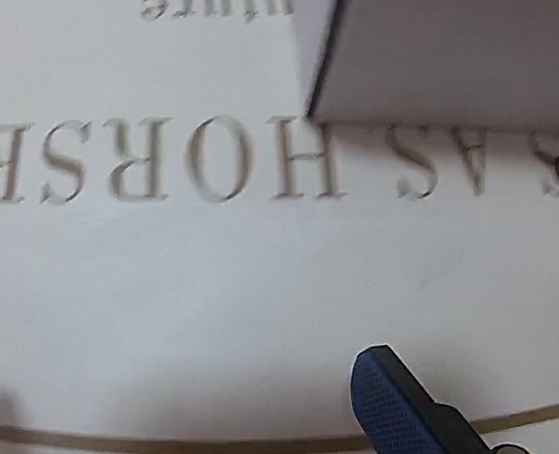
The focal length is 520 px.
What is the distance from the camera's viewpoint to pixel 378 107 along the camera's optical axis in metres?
0.16

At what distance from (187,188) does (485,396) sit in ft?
0.38

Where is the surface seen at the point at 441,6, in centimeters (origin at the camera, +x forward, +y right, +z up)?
(11.2, 4.2, 5.1)

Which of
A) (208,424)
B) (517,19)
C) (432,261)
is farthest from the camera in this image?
(432,261)

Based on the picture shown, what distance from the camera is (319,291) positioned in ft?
0.50

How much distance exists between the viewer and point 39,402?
5.20 inches

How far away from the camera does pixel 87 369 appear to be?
0.14 metres

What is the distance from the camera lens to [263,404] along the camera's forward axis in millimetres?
141

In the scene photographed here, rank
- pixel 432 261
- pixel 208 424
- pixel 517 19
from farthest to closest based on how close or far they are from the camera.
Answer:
pixel 432 261
pixel 208 424
pixel 517 19

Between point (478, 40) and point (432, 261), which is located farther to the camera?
point (432, 261)

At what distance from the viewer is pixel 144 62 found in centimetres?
16.8

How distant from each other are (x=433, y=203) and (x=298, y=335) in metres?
0.06

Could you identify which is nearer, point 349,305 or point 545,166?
point 349,305

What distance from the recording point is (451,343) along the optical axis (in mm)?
152

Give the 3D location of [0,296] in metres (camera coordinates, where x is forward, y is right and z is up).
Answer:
(0.139, -0.083, -0.022)

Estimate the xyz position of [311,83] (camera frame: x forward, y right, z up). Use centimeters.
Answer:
(15.0, 1.1, 4.2)

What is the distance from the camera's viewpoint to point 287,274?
6.01 inches

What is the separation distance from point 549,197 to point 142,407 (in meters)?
0.15

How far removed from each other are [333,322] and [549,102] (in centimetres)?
10.3

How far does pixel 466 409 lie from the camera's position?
14.7 centimetres

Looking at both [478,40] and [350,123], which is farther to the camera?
[350,123]

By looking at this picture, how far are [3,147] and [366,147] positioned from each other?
121 mm

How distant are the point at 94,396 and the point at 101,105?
0.310 ft
